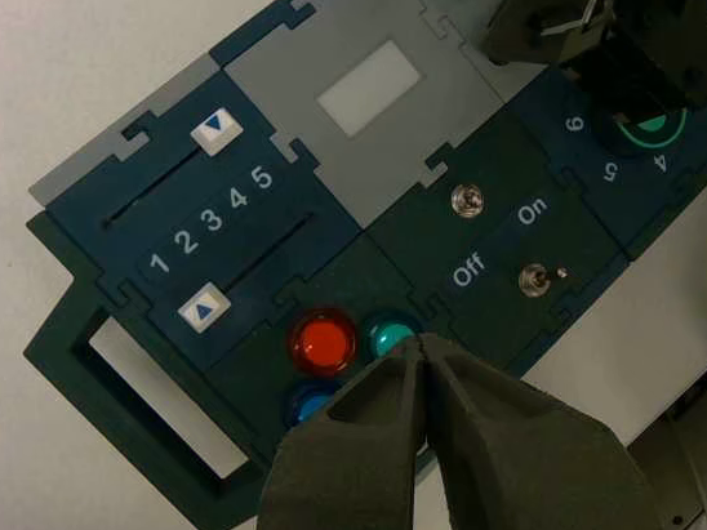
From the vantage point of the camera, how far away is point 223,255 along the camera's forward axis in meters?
0.254

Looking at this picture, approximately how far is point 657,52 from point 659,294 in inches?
11.13

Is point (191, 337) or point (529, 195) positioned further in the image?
point (529, 195)

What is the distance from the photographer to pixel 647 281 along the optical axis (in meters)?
0.384

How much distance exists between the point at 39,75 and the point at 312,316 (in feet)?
0.717

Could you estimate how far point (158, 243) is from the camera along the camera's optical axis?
0.250 metres

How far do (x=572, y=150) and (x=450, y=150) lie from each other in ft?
0.218

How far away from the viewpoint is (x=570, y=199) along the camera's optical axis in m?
0.283

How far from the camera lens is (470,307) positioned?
0.896 feet

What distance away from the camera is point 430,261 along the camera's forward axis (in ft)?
0.886

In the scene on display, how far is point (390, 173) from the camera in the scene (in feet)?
0.879

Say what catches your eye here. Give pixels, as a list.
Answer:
- knob (650, 134)

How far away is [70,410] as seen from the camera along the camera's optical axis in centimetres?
32.6

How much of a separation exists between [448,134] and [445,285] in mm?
75

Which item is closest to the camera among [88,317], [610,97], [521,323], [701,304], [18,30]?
[610,97]

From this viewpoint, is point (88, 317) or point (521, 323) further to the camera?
point (521, 323)

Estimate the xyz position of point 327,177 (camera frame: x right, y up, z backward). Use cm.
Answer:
(-1.2, 4.1, -26.3)

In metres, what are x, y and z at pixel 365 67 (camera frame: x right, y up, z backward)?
(0.006, 0.095, -0.267)
